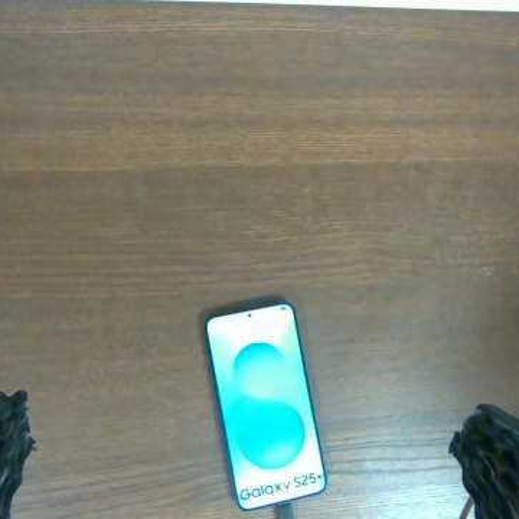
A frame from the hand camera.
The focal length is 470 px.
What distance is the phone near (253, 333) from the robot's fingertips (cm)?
~29.0 centimetres
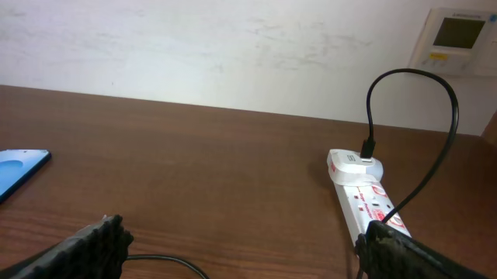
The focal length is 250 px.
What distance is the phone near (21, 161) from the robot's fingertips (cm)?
~43.0 centimetres
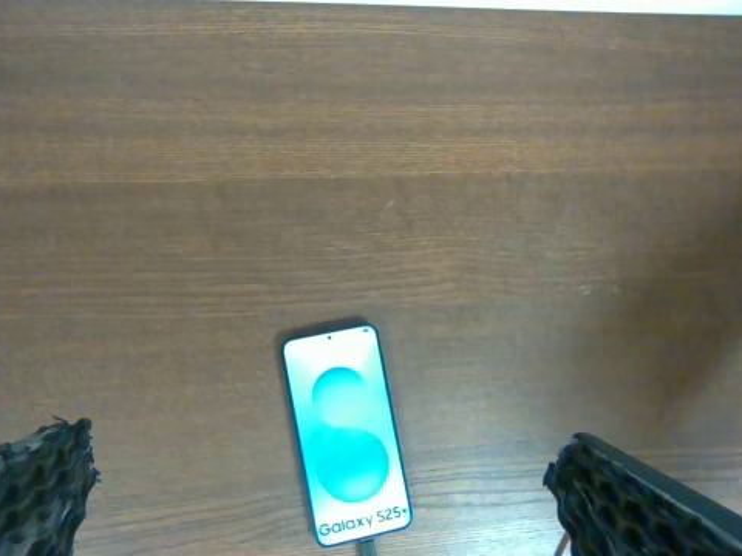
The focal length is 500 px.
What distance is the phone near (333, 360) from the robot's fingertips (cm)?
~29.0 centimetres
